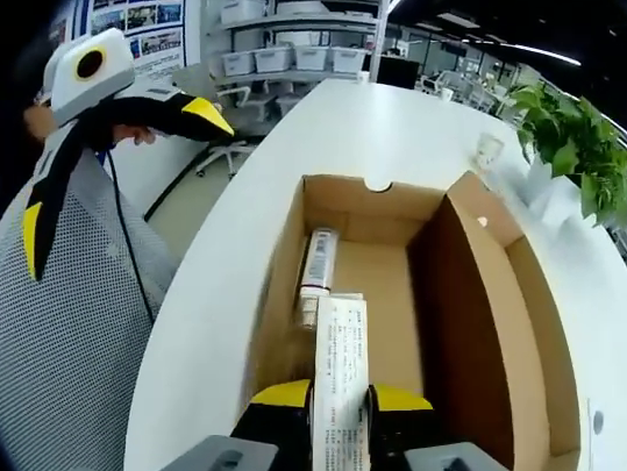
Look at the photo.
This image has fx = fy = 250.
Camera distance of the point at <291, 86>, in cm?
251.4
Based on this photo, what's the distance between the point at <362, 170> and the point at <494, 93>, in cm?
624.1
Give me the direct distance from the point at <346, 333> to the point at <269, 245>. (in cm)
19.3
Guess how far the point at <441, 244> is from the lens. (in cm)
22.3
Quick one: how much further out is the point at <494, 93> than the point at <269, 245>, in cm?
356.4
Which object has the greater depth, the point at <361, 230> or the point at <362, 170>?
point at <362, 170>
